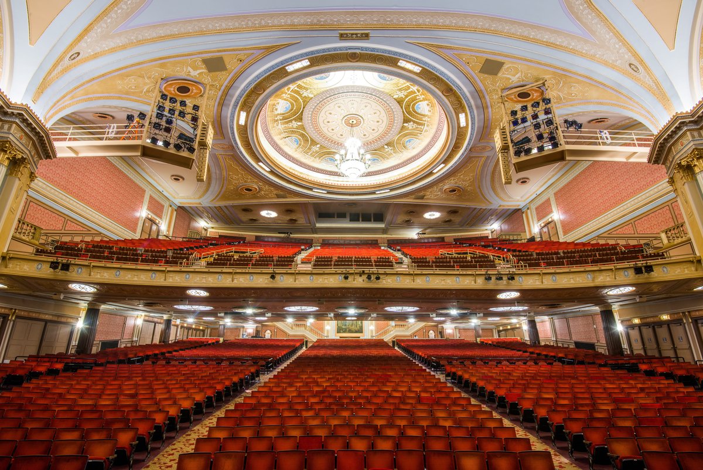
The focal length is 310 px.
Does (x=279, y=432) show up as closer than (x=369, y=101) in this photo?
Yes

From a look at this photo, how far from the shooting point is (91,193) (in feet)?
42.4

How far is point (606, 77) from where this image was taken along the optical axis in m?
9.62

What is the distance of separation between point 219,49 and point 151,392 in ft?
31.0

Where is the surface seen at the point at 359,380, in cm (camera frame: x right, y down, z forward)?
(17, 318, 684)

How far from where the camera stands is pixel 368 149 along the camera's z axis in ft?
59.5

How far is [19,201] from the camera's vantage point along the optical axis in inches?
320

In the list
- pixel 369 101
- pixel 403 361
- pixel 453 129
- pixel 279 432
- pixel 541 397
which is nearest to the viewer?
pixel 279 432

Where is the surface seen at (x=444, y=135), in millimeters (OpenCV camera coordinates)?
(4647, -4955, 15617)

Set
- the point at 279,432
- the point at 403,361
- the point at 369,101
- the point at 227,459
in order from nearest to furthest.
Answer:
1. the point at 227,459
2. the point at 279,432
3. the point at 403,361
4. the point at 369,101

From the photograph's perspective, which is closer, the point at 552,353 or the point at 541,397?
the point at 541,397

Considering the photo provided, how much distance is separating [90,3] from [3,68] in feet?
8.50

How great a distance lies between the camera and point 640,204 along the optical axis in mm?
11727

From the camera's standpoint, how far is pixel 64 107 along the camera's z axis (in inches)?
367

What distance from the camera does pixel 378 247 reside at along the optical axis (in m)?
22.0

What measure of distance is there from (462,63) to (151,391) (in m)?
12.0

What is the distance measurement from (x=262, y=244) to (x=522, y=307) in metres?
15.5

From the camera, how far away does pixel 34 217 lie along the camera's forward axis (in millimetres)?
10523

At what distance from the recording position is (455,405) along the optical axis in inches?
197

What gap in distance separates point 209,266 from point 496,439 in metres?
9.89

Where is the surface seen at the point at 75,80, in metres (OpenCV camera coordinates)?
(-7.98, -4.45, 9.02)

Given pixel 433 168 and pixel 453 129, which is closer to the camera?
pixel 453 129

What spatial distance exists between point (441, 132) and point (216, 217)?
52.4 feet
